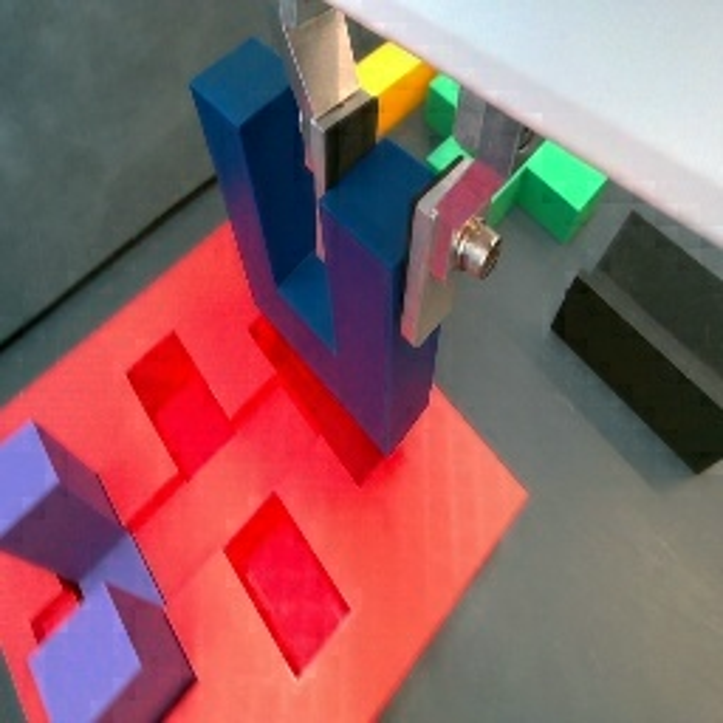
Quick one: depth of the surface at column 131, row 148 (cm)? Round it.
36
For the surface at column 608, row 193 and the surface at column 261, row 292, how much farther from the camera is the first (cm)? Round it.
17
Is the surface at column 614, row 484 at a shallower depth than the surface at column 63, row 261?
Yes.
